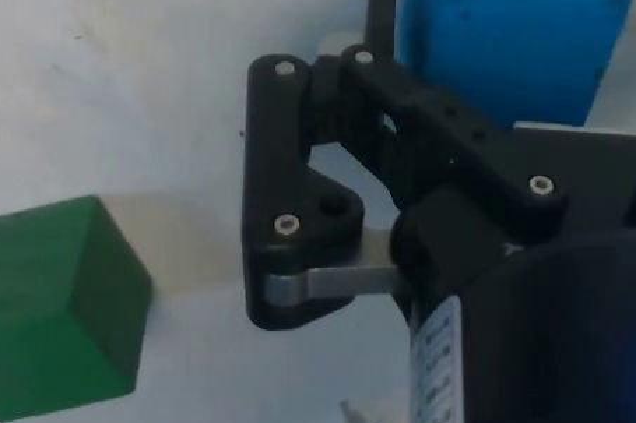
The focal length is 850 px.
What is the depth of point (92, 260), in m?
0.283
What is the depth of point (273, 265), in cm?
14.3
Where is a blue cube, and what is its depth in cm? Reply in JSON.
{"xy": [515, 3], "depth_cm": 20.8}
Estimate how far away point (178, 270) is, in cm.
32.6
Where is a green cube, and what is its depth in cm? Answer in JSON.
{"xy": [60, 310], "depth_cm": 26.1}
